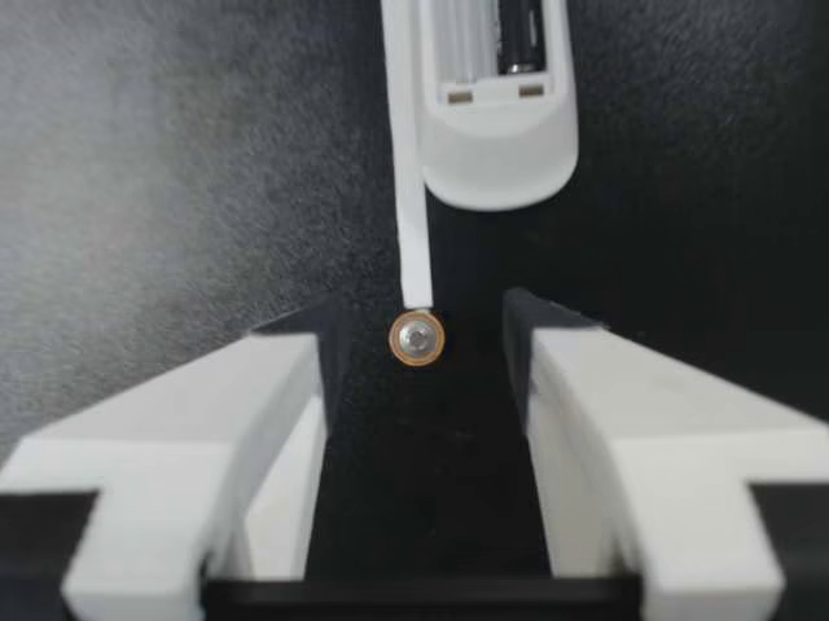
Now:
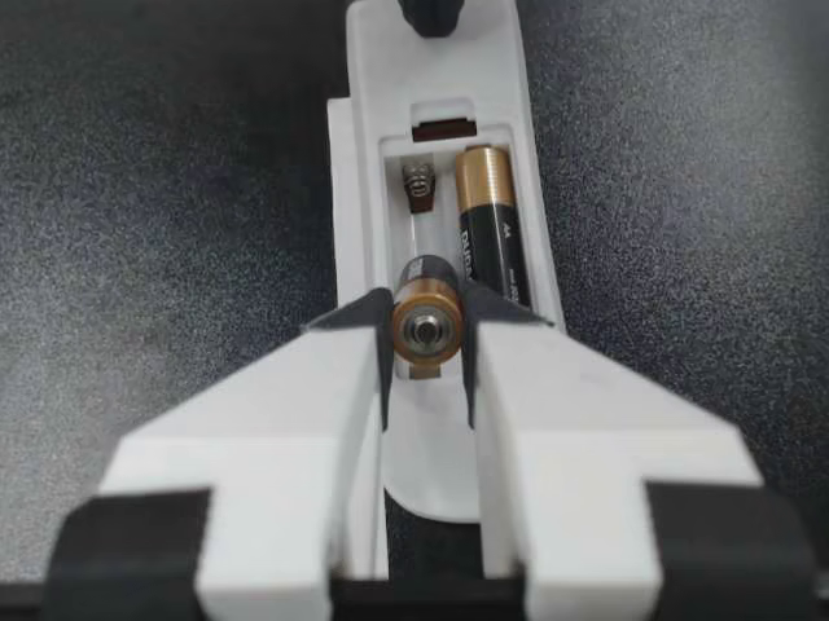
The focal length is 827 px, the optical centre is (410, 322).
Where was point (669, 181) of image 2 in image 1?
out of view
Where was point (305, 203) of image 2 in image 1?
out of view
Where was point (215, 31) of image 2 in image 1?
out of view
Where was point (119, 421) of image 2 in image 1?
[214, 131]
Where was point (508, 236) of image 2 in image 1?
out of view
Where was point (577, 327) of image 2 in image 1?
[582, 53]
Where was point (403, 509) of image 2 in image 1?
[440, 199]
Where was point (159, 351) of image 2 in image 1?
[240, 72]
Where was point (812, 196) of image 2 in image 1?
out of view
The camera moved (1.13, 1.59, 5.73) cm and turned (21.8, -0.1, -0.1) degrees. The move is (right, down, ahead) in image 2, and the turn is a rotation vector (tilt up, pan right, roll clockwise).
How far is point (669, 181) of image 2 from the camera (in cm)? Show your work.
In image 1: out of view, so can't triangulate
Depth ≈ 22.0 cm
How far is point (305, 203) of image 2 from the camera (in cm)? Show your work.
In image 1: out of view, so can't triangulate
Depth ≈ 22.4 cm
